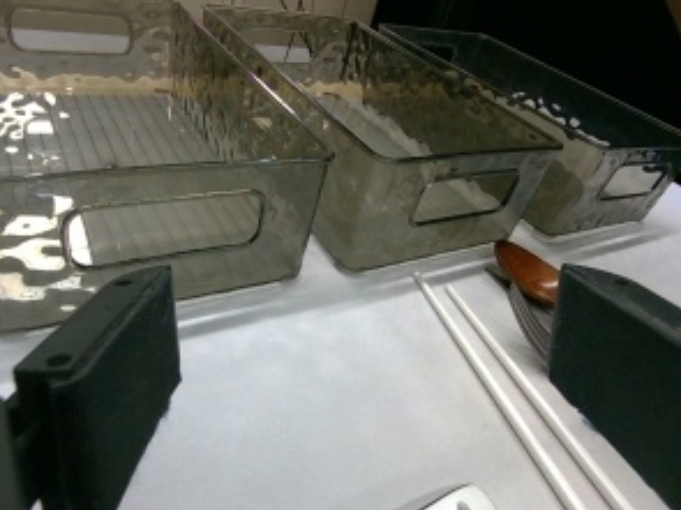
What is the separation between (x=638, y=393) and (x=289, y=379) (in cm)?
16.4

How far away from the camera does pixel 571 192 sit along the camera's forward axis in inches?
14.13

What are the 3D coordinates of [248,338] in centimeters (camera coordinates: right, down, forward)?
(-4.4, 3.9, 23.6)

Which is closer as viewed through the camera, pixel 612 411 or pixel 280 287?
pixel 612 411

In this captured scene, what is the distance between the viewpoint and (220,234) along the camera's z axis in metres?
0.289

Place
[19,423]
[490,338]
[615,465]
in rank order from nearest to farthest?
[19,423]
[615,465]
[490,338]

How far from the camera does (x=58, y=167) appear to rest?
1.000 feet

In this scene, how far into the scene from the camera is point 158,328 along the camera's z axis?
88 mm

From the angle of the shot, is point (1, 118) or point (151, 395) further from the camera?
point (1, 118)

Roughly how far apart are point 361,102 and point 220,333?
34.3cm

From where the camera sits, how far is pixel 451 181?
31.0cm

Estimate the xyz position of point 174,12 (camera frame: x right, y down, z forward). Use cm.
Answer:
(-13.2, -19.3, 39.2)

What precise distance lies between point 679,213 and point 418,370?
388mm

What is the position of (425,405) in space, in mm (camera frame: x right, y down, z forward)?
(39, 69, 231)

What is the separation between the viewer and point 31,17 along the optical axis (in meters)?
0.350

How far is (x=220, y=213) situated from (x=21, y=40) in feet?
0.700

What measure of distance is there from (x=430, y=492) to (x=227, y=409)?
0.087 metres

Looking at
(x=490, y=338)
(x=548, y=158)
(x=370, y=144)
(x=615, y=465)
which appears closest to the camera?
(x=615, y=465)

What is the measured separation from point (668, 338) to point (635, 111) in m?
0.453

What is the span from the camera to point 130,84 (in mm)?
410

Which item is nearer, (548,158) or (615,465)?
(615,465)

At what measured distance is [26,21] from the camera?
1.147 ft

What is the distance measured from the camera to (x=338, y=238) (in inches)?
11.40
